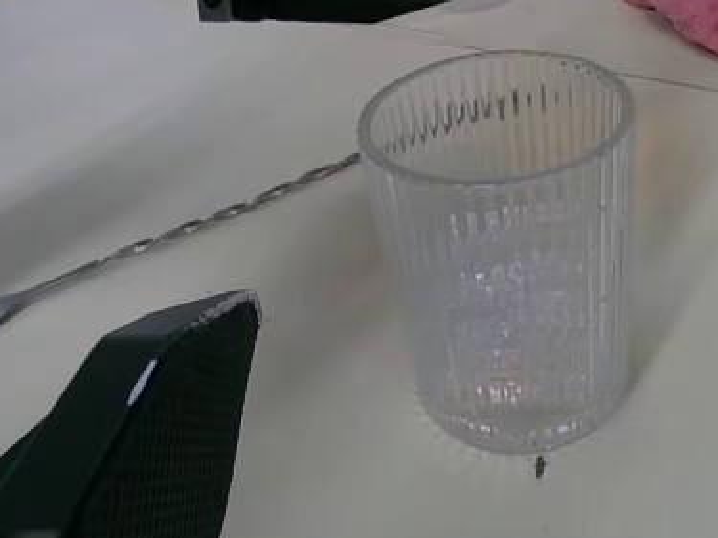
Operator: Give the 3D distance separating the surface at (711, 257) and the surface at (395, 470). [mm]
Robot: approx 136 millimeters
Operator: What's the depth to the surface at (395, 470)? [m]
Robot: I'd estimate 0.219 meters.
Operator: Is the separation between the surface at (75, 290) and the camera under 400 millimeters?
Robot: yep
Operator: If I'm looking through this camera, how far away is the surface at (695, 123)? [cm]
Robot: About 32.6 centimeters from the camera.
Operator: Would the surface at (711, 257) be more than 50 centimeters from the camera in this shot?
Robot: nope
